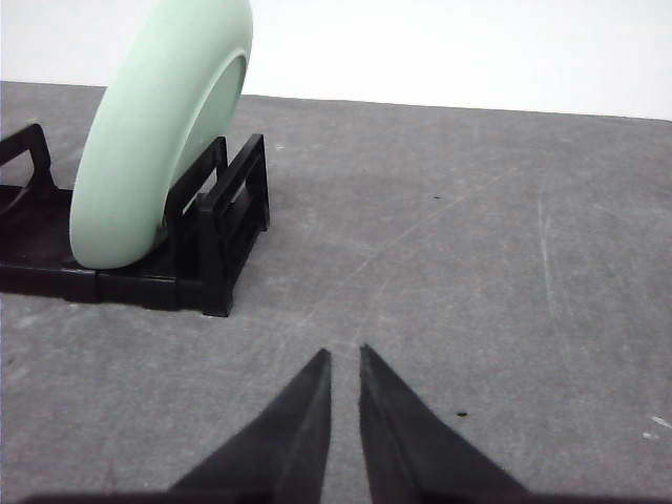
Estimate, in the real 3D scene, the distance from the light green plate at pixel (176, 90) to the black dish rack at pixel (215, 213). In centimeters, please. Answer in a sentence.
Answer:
The segment joining the light green plate at pixel (176, 90) and the black dish rack at pixel (215, 213) has a length of 7.1 cm.
